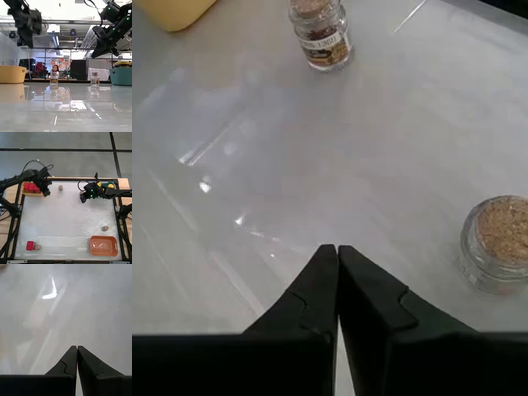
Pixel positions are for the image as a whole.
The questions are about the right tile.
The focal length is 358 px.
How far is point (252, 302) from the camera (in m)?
0.245
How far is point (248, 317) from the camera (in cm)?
24.2
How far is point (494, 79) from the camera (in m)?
0.249
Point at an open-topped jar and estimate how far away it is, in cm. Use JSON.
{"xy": [511, 241], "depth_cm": 15.2}
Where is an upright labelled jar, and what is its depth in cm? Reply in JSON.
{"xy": [321, 32], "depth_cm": 26.7}
